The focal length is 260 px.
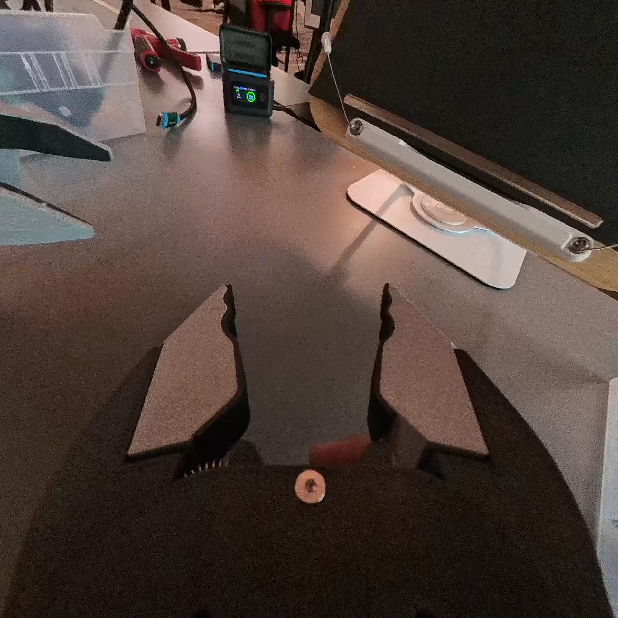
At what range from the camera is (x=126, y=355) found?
0.551ft

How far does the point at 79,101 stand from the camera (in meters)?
0.263

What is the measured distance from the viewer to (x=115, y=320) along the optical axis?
0.180 metres

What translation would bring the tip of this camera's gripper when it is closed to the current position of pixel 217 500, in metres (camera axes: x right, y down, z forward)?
(-0.016, 0.049, -0.105)

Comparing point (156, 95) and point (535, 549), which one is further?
point (156, 95)

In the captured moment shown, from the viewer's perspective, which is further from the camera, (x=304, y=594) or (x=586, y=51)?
(x=586, y=51)

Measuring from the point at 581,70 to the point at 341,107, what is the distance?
163mm

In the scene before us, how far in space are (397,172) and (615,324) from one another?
29.8 centimetres

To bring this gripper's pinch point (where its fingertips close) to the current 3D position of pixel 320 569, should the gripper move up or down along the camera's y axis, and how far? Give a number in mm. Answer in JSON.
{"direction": "down", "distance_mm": 54}

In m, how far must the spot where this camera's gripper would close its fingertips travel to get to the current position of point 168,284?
0.123

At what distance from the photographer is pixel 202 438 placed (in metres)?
0.062

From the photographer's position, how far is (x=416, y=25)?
20.0cm

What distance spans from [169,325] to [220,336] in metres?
0.114

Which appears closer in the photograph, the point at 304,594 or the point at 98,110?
the point at 304,594

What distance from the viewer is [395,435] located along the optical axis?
0.068 m

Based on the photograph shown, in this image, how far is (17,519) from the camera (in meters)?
0.117

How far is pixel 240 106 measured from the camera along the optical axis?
0.403m

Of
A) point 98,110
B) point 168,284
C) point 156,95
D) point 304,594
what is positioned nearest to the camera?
point 304,594

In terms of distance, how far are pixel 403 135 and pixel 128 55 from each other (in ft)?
0.962

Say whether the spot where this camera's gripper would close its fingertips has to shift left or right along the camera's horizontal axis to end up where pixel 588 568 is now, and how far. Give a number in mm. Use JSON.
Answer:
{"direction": "right", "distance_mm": 47}

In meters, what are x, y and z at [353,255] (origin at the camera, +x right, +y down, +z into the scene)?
(0.047, -0.056, 0.269)

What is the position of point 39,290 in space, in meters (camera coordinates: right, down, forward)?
(-0.190, -0.013, 0.182)

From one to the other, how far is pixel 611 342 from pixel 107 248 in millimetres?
488

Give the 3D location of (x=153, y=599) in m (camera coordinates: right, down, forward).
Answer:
(-0.023, 0.042, 0.038)

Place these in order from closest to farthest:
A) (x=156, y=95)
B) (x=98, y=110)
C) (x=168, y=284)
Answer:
1. (x=168, y=284)
2. (x=98, y=110)
3. (x=156, y=95)

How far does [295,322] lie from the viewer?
0.681ft

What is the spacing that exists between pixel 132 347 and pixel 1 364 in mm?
66
